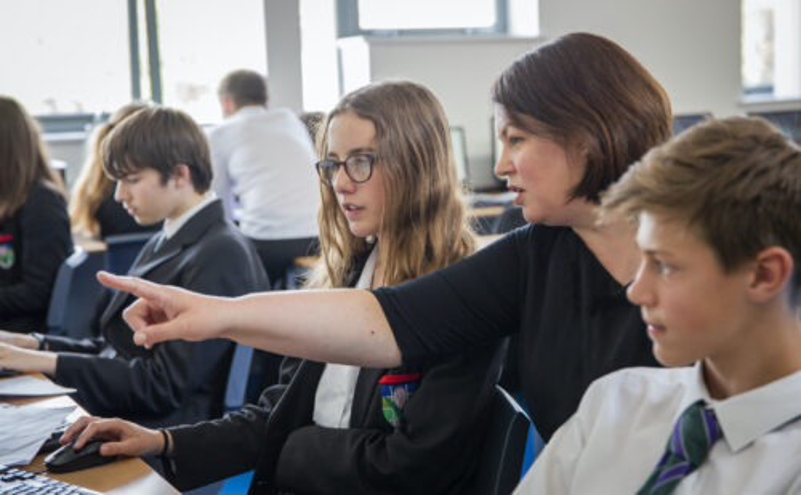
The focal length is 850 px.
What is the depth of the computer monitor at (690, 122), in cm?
491.0
